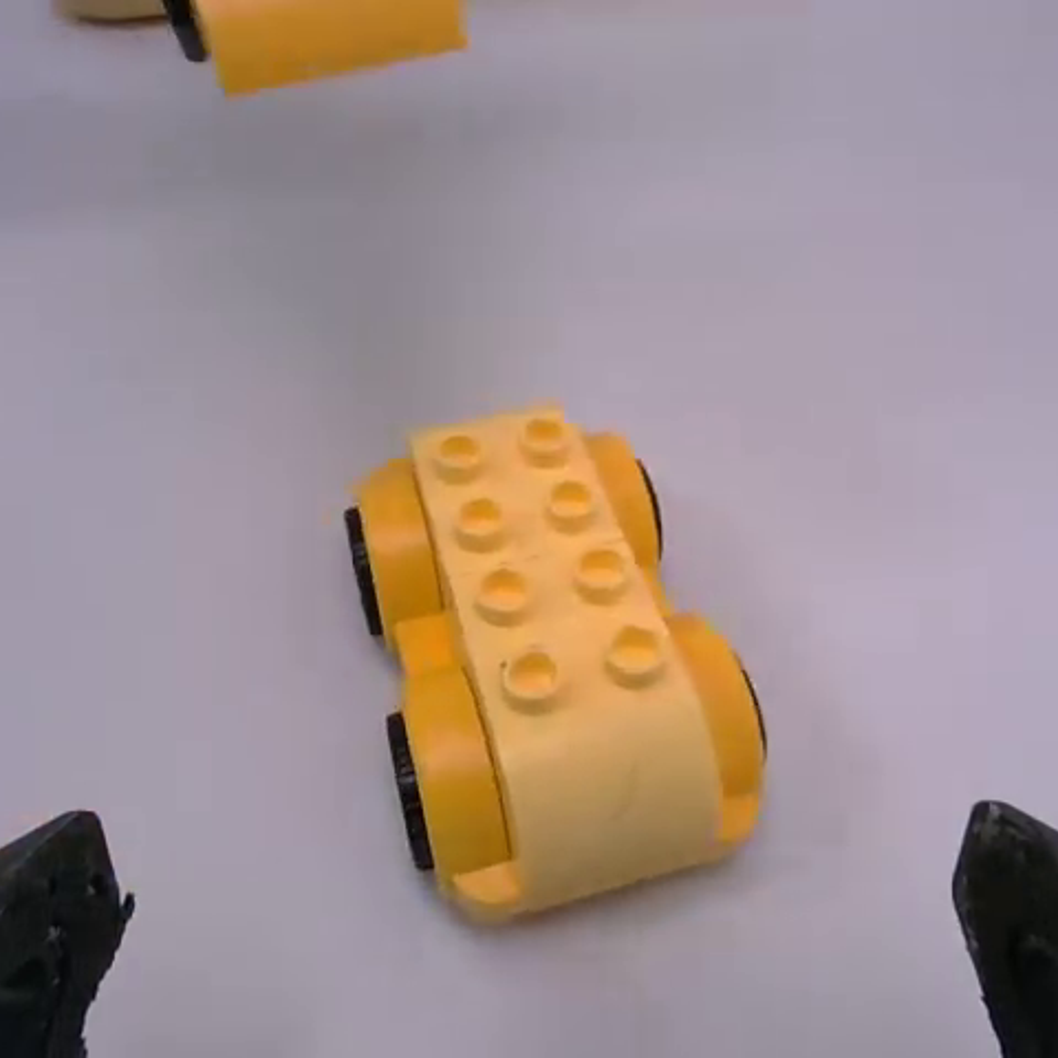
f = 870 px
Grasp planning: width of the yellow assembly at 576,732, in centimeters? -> 4.9 cm
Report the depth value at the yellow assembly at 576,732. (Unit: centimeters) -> 12.6 cm
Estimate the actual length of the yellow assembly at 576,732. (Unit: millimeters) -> 85 mm
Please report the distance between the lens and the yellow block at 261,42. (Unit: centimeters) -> 10.6 cm
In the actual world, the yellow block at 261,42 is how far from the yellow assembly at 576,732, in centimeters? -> 10.0 cm
